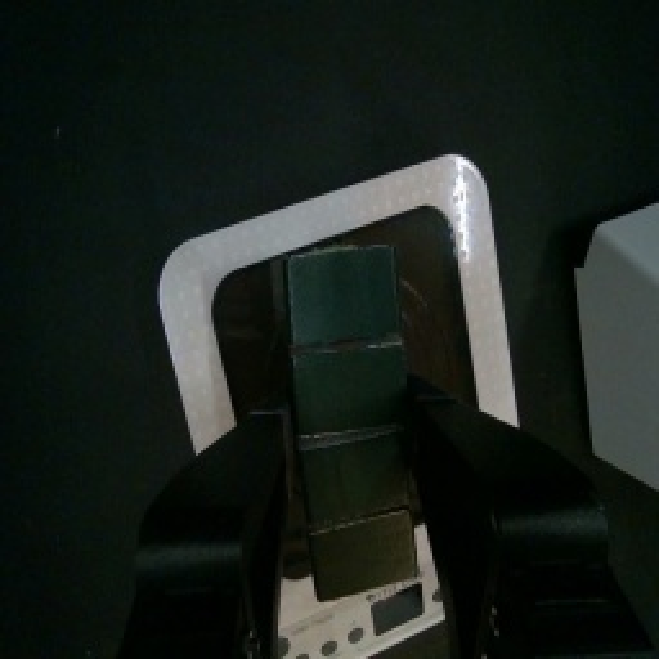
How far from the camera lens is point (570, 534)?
0.235ft

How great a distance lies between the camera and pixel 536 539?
0.07 m

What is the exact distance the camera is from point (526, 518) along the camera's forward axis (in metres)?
0.07

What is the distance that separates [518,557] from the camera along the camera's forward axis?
71 millimetres
